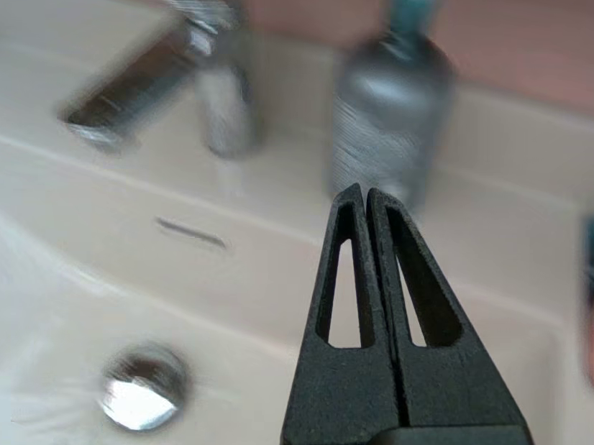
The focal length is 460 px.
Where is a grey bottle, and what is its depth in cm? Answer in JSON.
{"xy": [395, 86], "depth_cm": 26.9}
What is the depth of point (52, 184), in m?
0.399
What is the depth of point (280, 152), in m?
0.398
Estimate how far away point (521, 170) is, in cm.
36.8
